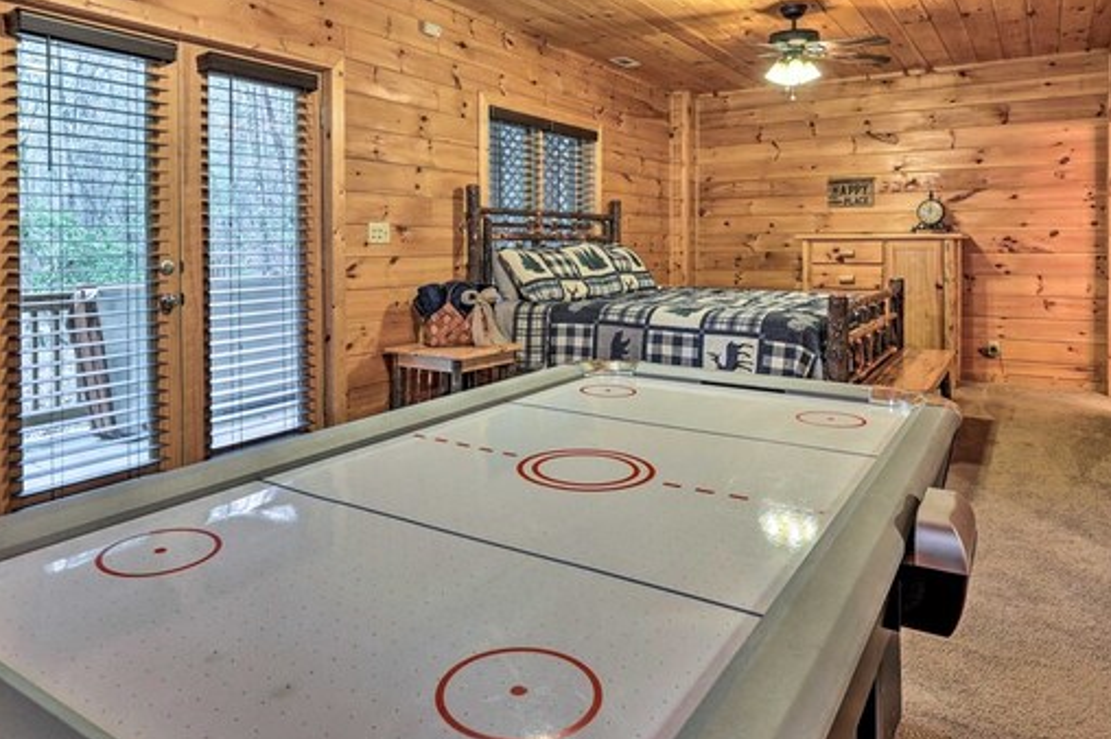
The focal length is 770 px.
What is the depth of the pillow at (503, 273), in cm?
425.4
